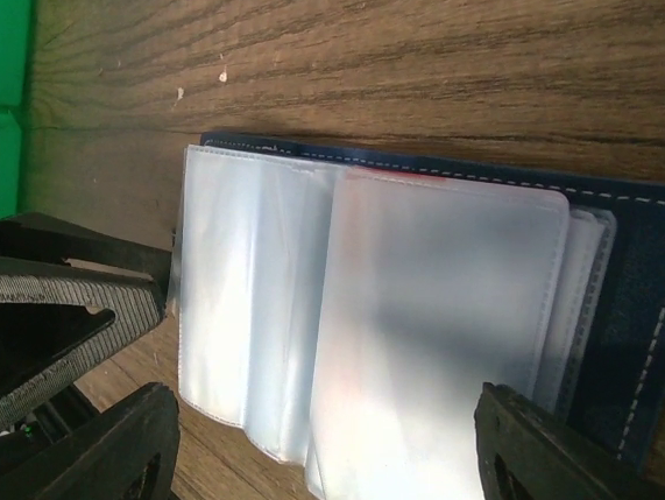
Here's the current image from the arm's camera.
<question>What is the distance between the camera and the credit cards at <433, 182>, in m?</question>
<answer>About 0.102 m.</answer>
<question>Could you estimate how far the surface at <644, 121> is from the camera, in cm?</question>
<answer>About 8.4 cm.</answer>
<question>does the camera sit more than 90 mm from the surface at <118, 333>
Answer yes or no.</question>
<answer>Yes.</answer>
